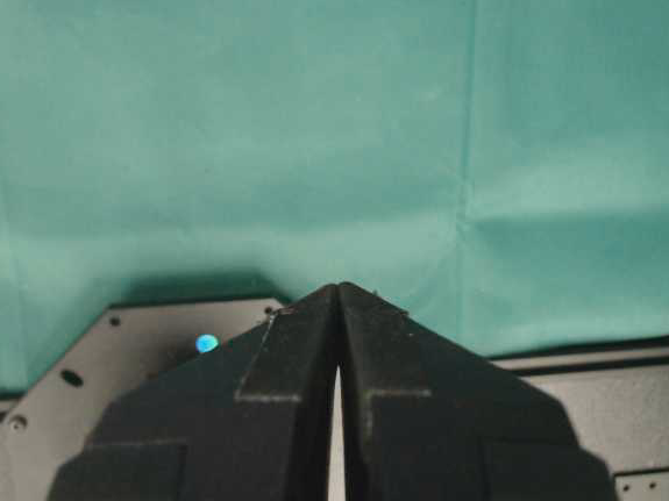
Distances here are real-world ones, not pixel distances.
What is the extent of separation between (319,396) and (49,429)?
0.302 m

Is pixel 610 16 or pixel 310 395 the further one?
pixel 610 16

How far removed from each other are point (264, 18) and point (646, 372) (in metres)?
0.270

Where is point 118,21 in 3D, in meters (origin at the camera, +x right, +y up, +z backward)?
(-0.092, 0.097, -0.323)

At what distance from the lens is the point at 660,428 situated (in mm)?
418

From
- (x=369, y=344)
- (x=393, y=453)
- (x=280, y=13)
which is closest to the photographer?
(x=393, y=453)

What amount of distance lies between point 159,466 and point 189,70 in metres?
0.294

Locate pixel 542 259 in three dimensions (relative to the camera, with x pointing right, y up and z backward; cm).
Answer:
(10.5, -0.5, -38.1)

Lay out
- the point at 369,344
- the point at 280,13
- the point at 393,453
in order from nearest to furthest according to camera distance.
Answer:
the point at 393,453 < the point at 369,344 < the point at 280,13

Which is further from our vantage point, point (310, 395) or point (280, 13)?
point (280, 13)

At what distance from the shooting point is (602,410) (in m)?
0.409

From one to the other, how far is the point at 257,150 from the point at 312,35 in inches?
2.22

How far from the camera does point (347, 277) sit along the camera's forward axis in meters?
0.370

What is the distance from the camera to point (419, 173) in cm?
36.0

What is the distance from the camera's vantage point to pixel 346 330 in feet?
0.330

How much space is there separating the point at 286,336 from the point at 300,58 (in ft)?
0.864

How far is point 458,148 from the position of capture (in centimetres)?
35.9

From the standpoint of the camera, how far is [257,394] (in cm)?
7.2

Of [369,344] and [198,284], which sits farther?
[198,284]

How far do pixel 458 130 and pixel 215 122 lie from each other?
0.113 meters

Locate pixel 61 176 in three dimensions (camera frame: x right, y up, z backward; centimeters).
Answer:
(-12.3, 3.3, -34.1)

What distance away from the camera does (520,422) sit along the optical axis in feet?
0.221

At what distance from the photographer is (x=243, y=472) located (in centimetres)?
6.1
